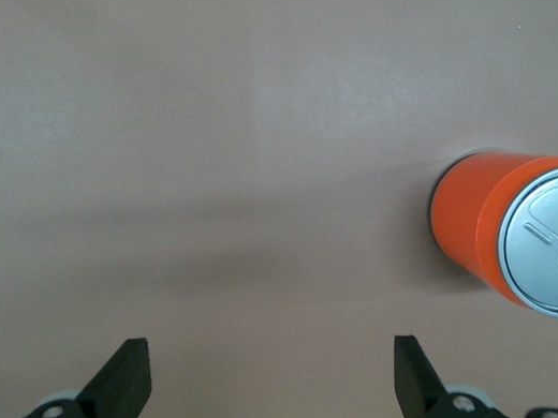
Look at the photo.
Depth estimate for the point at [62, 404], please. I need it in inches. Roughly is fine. 5
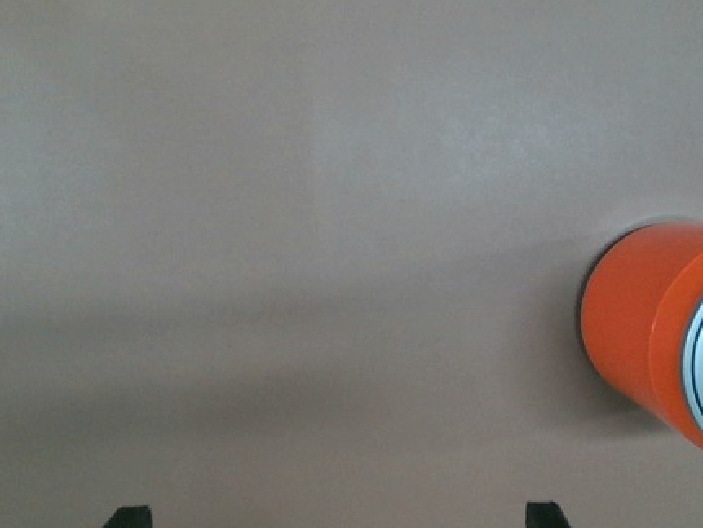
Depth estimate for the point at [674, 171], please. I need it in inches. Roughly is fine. 24
